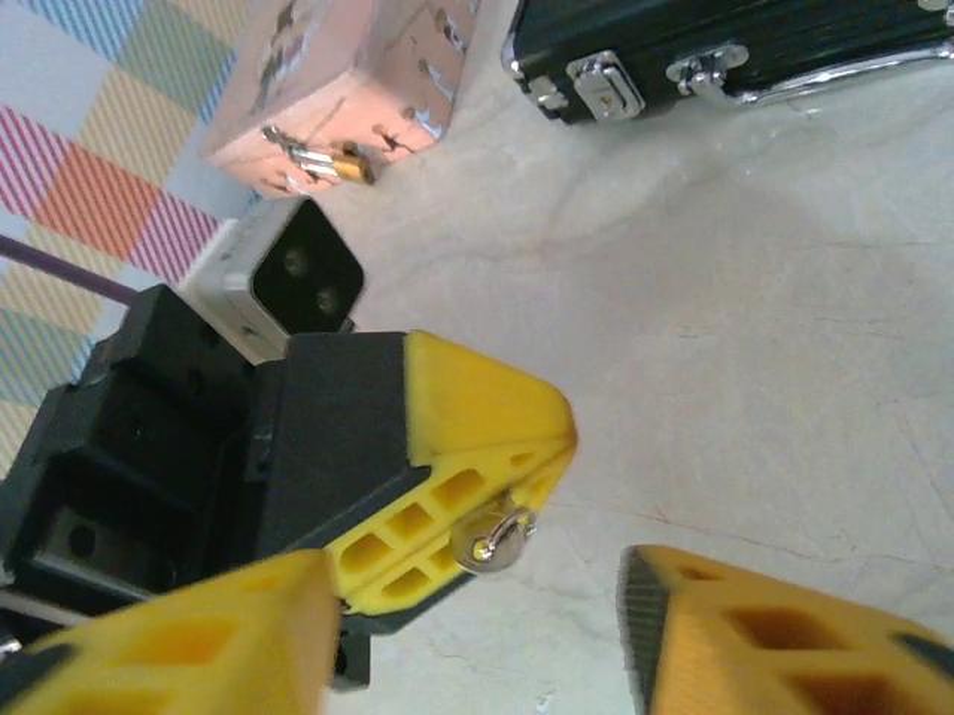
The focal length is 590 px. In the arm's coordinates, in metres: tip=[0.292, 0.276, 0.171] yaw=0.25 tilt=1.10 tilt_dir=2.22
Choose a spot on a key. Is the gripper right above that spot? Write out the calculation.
Key: pixel (500, 539)
Going straight down, the gripper lands at: (759, 630)
Error right in the image: about -0.017 m
Error up in the image: about 0.013 m
Image right, in the arm's axes = (cos(yaw), sin(yaw)) = (cos(0.25), sin(0.25)) = (0.969, 0.247)
Image up, in the arm's axes = (-sin(yaw), cos(yaw)) = (-0.247, 0.969)
Move = error right * image right + error up * image up = -0.017 * (0.969, 0.247) + 0.013 * (-0.247, 0.969) = (-0.020, 0.008) m
New position = tip + move = (0.292, 0.276) + (-0.020, 0.008) = (0.272, 0.284) m
Distance to move = sqrt((-0.020)^2 + 0.008^2) = 0.022 m
Lined up (within 0.02 m)? 0.022 >= 0.02, so no
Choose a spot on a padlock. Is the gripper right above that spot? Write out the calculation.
Padlock: pixel (331, 161)
Going straight down, the gripper lands at: (759, 630)
Error right in the image: about -0.236 m
Error up in the image: about 0.356 m
Image right, in the arm's axes = (cos(yaw), sin(yaw)) = (cos(0.25), sin(0.25)) = (0.969, 0.247)
Image up, in the arm's axes = (-sin(yaw), cos(yaw)) = (-0.247, 0.969)
Move = error right * image right + error up * image up = -0.236 * (0.969, 0.247) + 0.356 * (-0.247, 0.969) = (-0.317, 0.287) m
New position = tip + move = (0.292, 0.276) + (-0.317, 0.287) = (-0.025, 0.563) m
Distance to move = sqrt((-0.317)^2 + 0.287^2) = 0.428 m
Lined up (within 0.02 m)? 0.428 >= 0.02, so no
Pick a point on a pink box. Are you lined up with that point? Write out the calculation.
Pink box: pixel (343, 75)
Going straight down, the gripper lands at: (759, 630)
Error right in the image: about -0.160 m
Error up in the image: about 0.340 m
Image right, in the arm's axes = (cos(yaw), sin(yaw)) = (cos(0.25), sin(0.25)) = (0.969, 0.247)
Image up, in the arm's axes = (-sin(yaw), cos(yaw)) = (-0.247, 0.969)
Move = error right * image right + error up * image up = -0.160 * (0.969, 0.247) + 0.340 * (-0.247, 0.969) = (-0.239, 0.290) m
New position = tip + move = (0.292, 0.276) + (-0.239, 0.290) = (0.053, 0.566) m
Distance to move = sqrt((-0.239)^2 + 0.290^2) = 0.376 m
Lined up (within 0.02 m)? 0.376 >= 0.02, so no
